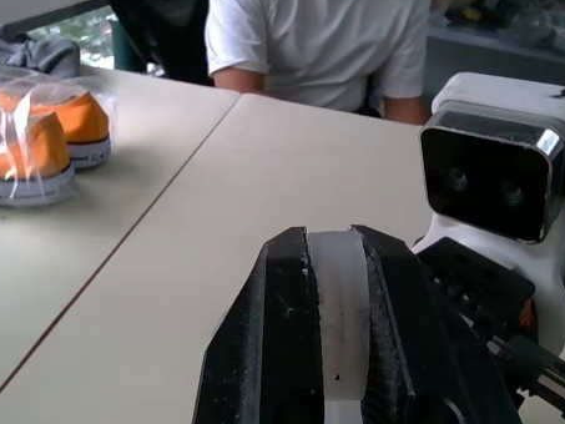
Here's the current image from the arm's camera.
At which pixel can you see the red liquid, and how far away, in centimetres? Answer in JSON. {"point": null, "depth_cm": null}
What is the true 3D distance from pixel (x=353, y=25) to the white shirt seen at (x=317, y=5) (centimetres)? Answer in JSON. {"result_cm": 8.8}
